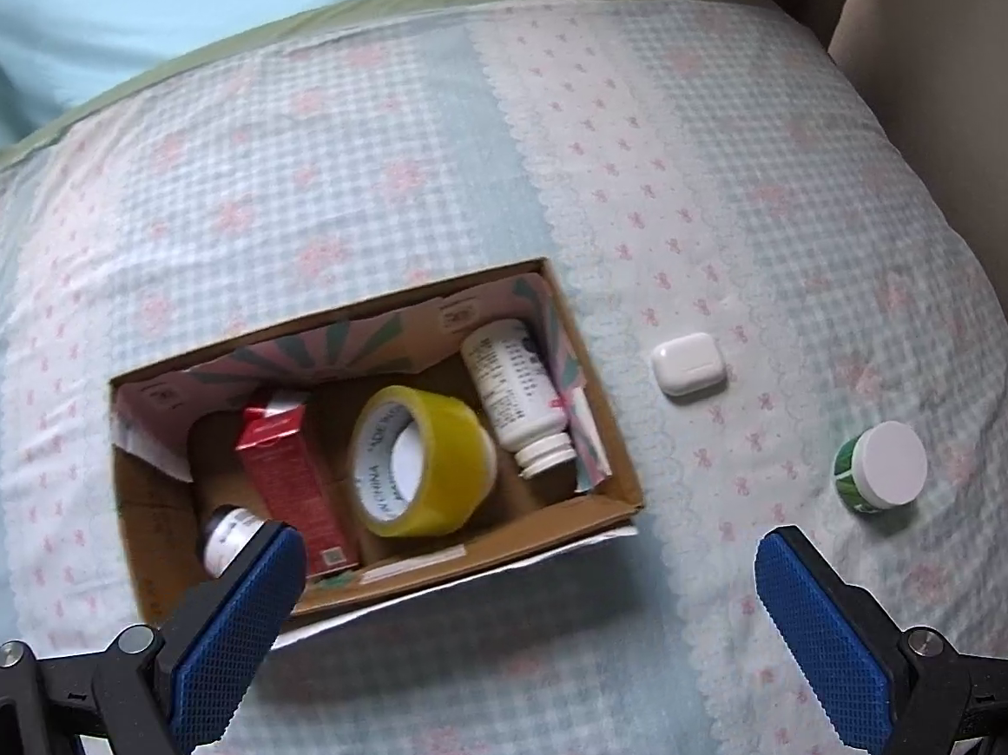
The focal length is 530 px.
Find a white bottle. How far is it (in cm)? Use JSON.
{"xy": [516, 390], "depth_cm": 35.4}
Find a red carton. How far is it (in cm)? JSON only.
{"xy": [280, 453], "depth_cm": 28.9}
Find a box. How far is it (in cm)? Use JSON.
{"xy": [178, 410], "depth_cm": 34.1}
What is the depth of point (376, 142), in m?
0.469
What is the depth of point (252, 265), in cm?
41.9
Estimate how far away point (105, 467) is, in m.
0.350
